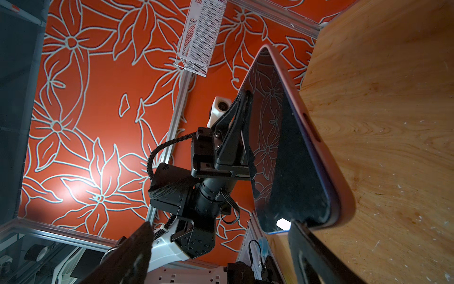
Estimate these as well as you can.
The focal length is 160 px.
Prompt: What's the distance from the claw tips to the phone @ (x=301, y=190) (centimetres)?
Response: 5.4 centimetres

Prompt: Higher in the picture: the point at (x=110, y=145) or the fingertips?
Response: the point at (x=110, y=145)

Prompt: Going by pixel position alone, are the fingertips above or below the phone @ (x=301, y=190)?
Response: below

